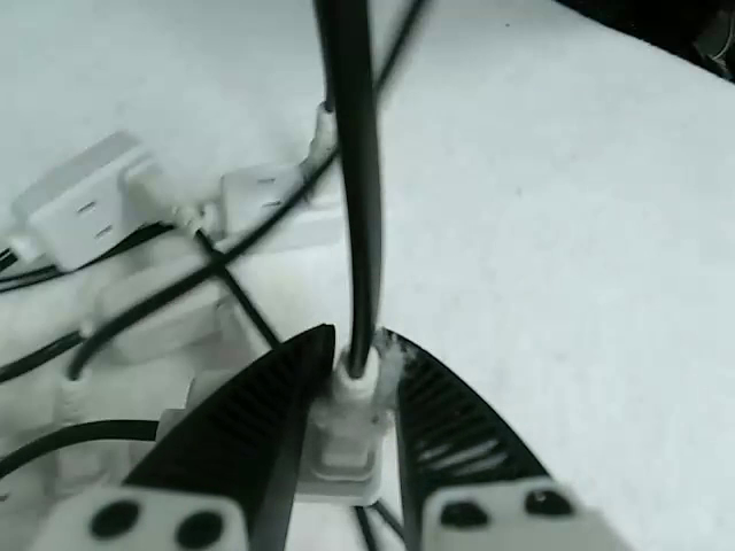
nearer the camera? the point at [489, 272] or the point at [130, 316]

The point at [130, 316].

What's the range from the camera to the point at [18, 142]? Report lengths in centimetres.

Approx. 24.6 centimetres.

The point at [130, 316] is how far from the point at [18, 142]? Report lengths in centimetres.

Approx. 12.0 centimetres.

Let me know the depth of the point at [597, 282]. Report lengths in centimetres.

Approx. 23.8 centimetres.

